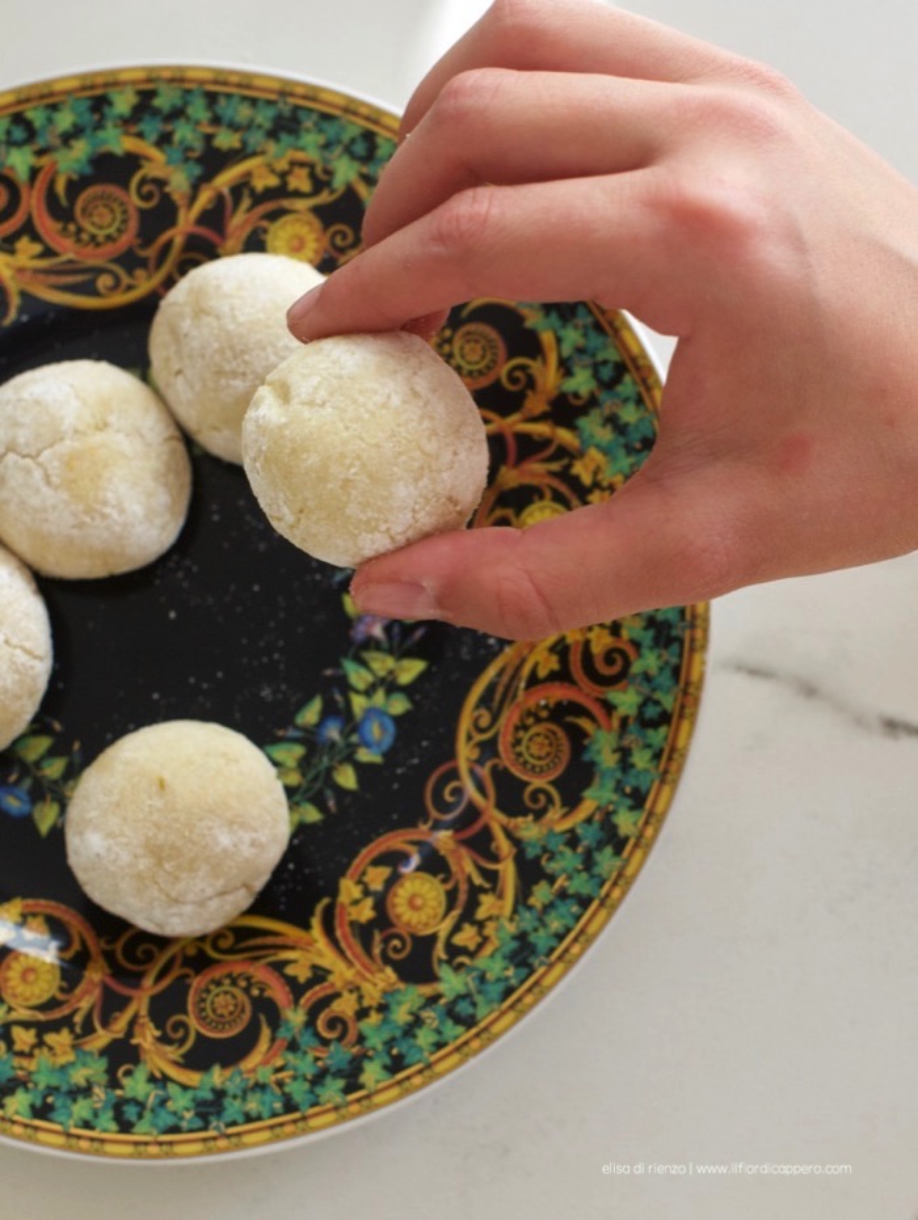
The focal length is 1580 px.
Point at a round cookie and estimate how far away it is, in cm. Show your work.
Pixel: (363, 447)
Edge pixels: (245, 457), (484, 434)
Size in the image = √((484 − 245)² + (457 − 434)²) = 240 px
True size ≈ 4.0 cm
Depth = focal length × true size ÷ size in the image = 1580 × 4.0 ÷ 240 = 26.3 cm
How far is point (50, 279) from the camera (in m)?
0.33
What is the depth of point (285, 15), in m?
0.34
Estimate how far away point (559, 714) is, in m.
0.32
